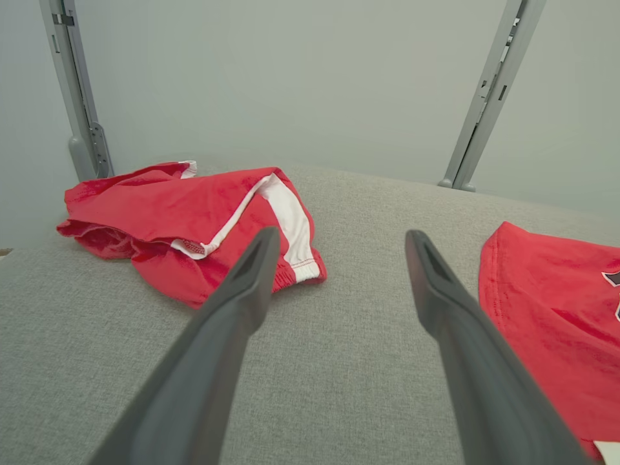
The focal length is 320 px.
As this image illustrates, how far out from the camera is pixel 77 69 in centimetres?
78.2

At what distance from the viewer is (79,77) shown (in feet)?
2.601

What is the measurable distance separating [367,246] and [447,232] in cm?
11.4

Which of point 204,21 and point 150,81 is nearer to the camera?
point 204,21

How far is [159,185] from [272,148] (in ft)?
1.857

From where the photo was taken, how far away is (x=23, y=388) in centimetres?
20.3

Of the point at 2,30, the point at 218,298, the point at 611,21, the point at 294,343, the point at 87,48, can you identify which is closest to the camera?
the point at 218,298

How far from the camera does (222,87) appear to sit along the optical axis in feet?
2.581

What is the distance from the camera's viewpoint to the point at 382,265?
1.029 ft

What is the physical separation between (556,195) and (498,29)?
18.91 inches

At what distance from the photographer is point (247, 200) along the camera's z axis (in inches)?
12.76

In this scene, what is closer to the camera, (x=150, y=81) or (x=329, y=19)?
(x=329, y=19)

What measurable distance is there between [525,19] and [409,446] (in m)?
0.834

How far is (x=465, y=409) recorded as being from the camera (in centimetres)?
6.1

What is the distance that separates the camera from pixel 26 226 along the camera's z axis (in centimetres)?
66.3

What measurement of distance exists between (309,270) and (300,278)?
11 millimetres

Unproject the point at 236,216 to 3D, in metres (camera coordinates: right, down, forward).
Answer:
(-0.070, -0.016, 0.311)

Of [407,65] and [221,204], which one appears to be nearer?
[221,204]

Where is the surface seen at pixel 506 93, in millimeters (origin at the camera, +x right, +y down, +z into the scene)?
(471, -334, 706)

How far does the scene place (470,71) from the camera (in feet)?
2.262

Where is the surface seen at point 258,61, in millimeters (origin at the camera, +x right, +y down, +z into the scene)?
(-121, -406, 741)

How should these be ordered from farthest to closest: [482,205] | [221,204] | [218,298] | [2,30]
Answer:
[2,30] → [482,205] → [221,204] → [218,298]

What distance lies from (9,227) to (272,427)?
0.711 meters
